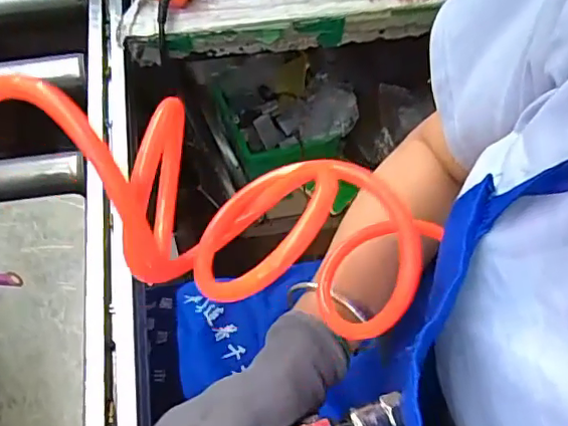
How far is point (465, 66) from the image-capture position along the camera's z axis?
0.347m

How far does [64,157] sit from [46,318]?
0.185 meters

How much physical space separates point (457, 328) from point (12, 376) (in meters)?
0.338

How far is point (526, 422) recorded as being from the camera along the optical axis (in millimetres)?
238

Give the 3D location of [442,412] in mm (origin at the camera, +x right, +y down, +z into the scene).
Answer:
(82, 106, 301)

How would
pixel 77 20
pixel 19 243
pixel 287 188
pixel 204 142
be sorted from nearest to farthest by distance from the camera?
pixel 287 188
pixel 19 243
pixel 77 20
pixel 204 142

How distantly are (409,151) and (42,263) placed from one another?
319mm

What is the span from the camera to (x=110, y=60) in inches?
25.27

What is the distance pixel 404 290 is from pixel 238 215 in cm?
8.9

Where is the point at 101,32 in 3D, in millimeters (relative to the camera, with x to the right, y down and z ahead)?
(-216, -208, 659)

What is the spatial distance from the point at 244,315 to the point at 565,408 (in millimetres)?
358

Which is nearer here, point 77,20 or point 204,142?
point 77,20

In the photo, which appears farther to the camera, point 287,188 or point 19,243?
point 19,243

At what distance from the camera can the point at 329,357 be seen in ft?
1.120

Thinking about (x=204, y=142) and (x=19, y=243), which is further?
(x=204, y=142)

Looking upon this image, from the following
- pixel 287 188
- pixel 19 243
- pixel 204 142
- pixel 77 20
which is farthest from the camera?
pixel 204 142

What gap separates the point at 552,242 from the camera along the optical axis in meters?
0.230

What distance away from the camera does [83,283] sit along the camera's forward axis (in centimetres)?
47.1

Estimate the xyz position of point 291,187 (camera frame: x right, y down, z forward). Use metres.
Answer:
(0.002, -0.011, 0.276)

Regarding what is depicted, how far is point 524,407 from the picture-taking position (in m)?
0.237

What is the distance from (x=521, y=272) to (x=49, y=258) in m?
0.388

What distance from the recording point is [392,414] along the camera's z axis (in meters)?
0.327

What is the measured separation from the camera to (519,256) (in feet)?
0.802
